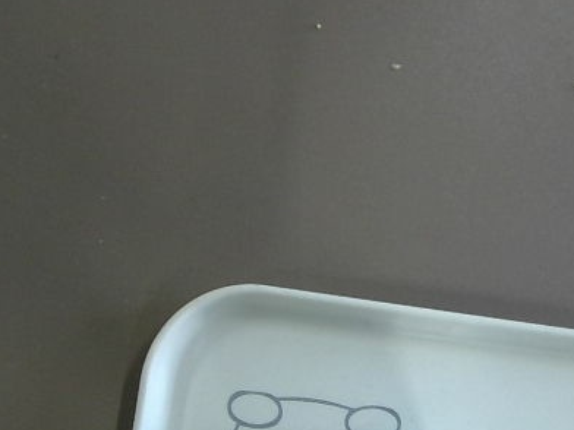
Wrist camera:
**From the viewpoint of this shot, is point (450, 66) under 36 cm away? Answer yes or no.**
yes

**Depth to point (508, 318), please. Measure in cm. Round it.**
approximately 24 cm

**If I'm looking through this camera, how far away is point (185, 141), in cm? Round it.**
approximately 24 cm

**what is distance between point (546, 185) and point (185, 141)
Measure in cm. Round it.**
approximately 13 cm

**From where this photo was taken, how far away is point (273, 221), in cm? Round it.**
approximately 24 cm

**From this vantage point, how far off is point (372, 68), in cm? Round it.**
approximately 25 cm

